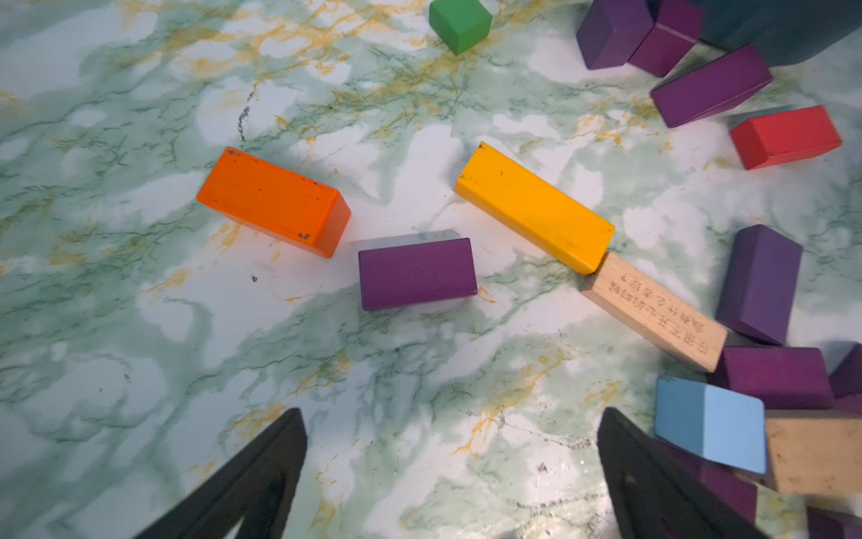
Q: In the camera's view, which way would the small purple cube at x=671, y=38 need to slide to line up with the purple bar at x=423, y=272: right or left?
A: left
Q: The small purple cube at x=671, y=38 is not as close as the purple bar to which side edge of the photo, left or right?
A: left
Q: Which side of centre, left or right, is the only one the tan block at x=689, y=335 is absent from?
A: left
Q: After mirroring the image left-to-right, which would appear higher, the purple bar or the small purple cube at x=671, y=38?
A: the small purple cube
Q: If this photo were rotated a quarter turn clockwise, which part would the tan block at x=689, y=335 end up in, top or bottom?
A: bottom
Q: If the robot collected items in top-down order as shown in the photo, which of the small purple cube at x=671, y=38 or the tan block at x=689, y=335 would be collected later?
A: the tan block
